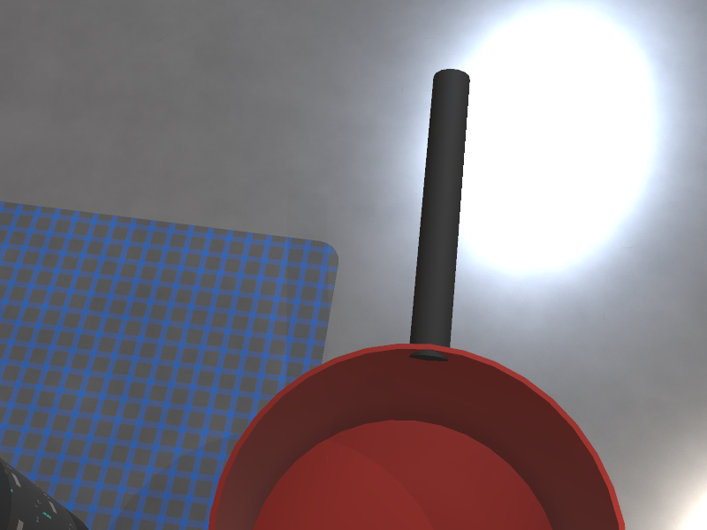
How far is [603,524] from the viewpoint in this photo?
43.5 centimetres

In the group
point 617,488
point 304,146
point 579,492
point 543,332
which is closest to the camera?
point 579,492

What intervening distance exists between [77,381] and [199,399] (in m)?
0.08

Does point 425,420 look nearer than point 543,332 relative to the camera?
Yes

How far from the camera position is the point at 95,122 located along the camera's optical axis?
26.38 inches

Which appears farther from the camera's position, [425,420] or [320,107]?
[320,107]

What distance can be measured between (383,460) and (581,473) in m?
0.14

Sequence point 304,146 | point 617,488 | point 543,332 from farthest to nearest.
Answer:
point 304,146, point 543,332, point 617,488

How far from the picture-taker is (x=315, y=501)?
1.733ft

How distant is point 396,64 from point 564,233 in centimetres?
19.7

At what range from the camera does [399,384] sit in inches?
19.69

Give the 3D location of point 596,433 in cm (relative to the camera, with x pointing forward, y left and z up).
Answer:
(55.4, -15.6, -10.8)

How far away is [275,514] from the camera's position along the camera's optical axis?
524 mm

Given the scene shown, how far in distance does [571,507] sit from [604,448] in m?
0.08

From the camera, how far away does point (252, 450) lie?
1.484ft

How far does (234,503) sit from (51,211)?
0.29 m

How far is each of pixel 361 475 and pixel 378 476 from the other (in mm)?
10

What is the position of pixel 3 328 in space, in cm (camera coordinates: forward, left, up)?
(58.6, 23.7, -4.3)

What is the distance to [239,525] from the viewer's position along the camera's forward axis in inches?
18.83

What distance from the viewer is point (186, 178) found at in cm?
64.6

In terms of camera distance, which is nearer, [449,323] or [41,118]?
[449,323]

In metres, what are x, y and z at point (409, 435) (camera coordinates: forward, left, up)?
(0.548, -0.036, -0.109)

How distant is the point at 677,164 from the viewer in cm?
65.3
